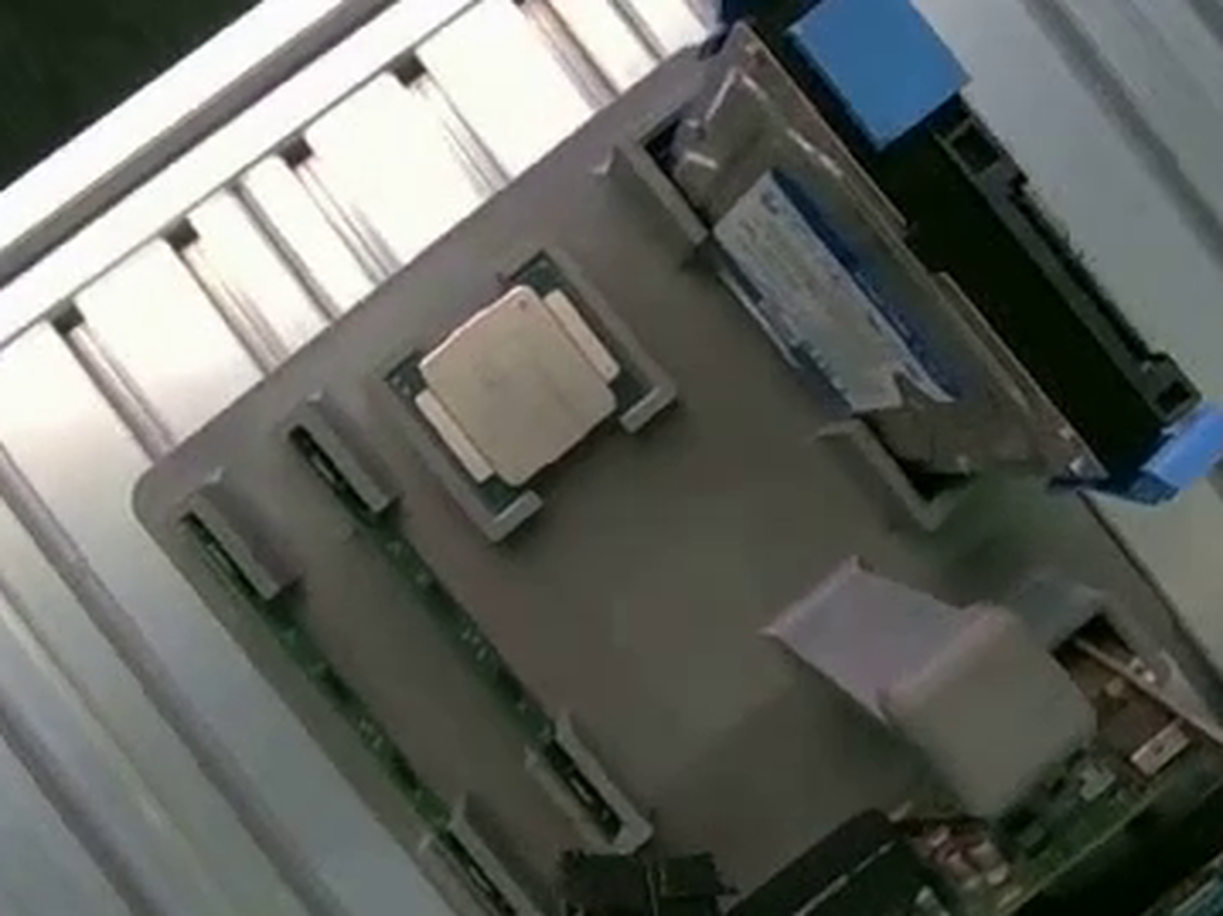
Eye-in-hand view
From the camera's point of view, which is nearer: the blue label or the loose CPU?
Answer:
blue label
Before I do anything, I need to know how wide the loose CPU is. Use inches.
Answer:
1.9
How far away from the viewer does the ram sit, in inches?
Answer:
14.1
